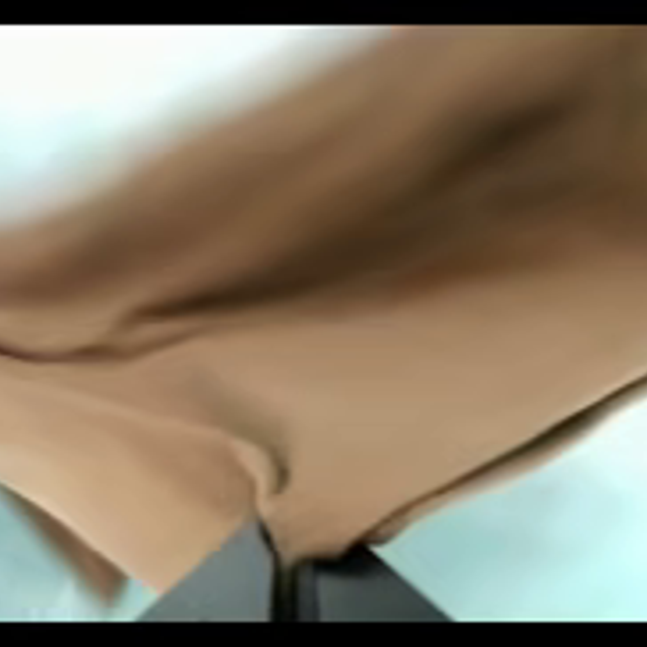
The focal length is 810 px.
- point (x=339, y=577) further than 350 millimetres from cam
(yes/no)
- no
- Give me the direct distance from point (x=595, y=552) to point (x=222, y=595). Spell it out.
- two hundred eighty-five millimetres
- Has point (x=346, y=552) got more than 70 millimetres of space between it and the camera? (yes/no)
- yes
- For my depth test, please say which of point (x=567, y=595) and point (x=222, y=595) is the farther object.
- point (x=567, y=595)
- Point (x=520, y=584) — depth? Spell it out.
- three hundred ninety-two millimetres
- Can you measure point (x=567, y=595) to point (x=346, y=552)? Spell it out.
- two hundred sixty-one millimetres
